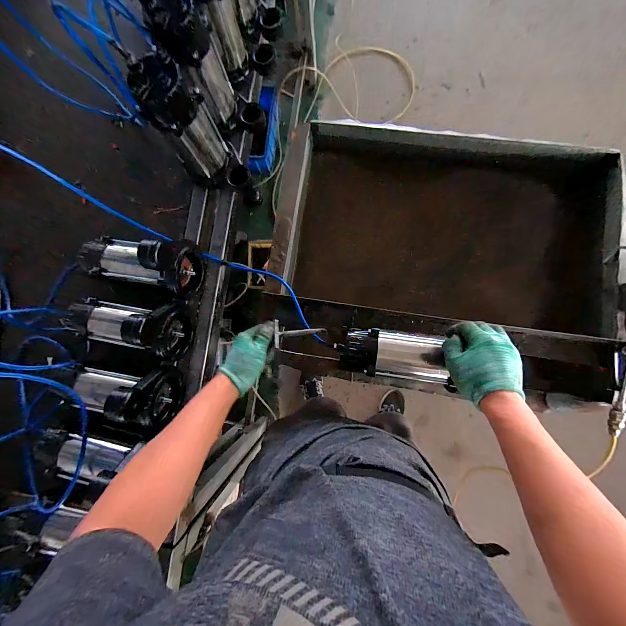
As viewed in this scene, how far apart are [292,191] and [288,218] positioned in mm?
68

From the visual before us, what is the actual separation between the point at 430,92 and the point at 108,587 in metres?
2.065

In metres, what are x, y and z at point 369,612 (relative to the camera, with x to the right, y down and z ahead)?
(0.040, 0.211, 0.197)

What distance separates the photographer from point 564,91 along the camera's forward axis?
1.462 m

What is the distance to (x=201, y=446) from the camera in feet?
1.365

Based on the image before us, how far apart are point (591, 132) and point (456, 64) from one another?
2.440 ft

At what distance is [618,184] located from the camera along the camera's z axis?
603mm

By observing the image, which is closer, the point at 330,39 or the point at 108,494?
the point at 108,494

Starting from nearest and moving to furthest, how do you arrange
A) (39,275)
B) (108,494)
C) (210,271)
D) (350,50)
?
(108,494), (210,271), (39,275), (350,50)

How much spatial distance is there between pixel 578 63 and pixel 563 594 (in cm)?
219.2

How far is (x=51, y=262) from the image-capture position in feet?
2.765

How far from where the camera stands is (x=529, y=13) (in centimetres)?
144.0

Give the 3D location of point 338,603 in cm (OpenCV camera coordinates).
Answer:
(1.8, 20.3, 19.5)

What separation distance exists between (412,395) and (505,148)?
1012mm

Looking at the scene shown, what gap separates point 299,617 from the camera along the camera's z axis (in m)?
0.183

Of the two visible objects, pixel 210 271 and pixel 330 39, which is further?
pixel 330 39

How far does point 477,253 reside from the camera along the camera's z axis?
2.455ft

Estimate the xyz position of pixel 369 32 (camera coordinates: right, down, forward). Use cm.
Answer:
(32.1, -159.7, 159.4)

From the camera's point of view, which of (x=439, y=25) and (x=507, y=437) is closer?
(x=507, y=437)

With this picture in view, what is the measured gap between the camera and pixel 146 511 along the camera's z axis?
0.340 meters

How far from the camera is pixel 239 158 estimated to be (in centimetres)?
65.7

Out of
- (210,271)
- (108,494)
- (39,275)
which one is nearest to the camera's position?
(108,494)

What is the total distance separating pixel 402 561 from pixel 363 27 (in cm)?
227.9
